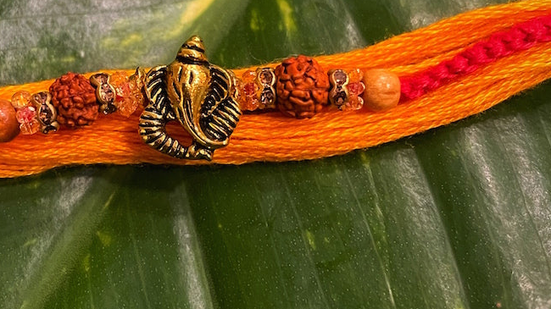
[INFO] the golden ganesha charm span across: 0.6 inches
[INFO] the golden ganesha charm z distance from camera: 5.2 inches
